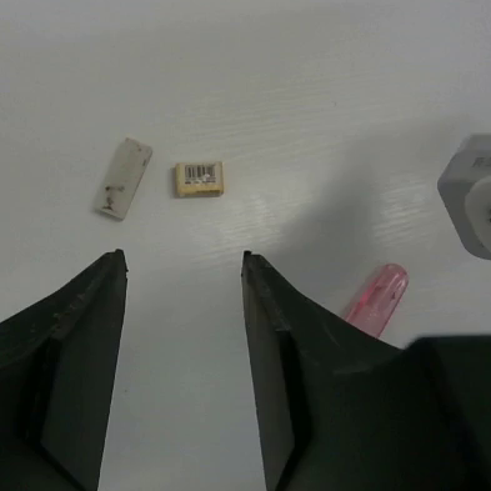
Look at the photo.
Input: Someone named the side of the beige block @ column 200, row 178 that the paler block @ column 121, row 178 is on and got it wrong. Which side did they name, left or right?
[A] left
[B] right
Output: B
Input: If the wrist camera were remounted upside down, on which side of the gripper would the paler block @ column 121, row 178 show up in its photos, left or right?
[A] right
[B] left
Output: A
